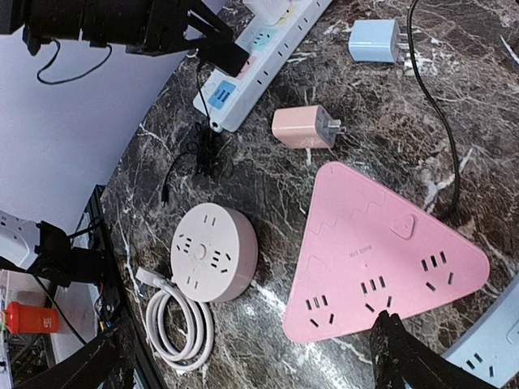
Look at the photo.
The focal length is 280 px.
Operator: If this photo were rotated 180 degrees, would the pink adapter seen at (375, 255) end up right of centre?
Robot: No.
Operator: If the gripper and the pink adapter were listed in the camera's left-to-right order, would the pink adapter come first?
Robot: No.
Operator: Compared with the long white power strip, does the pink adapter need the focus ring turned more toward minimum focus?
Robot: Yes.
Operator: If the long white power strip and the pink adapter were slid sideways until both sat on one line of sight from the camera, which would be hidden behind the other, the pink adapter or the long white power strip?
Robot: The long white power strip.
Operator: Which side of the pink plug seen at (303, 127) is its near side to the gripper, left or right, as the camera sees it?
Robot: Left.
